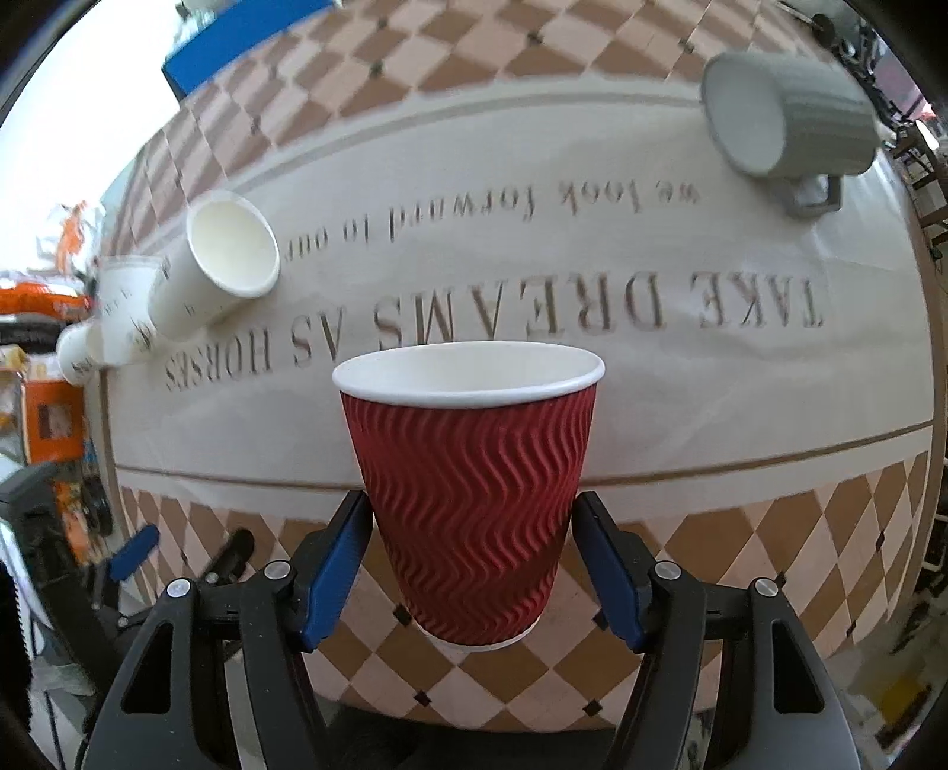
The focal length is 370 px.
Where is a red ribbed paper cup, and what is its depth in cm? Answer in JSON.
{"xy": [468, 437], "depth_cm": 7.7}
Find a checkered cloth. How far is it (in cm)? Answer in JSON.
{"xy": [386, 658], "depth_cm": 20.6}
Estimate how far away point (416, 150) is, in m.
0.185
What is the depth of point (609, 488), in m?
0.172
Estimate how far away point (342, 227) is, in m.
0.197
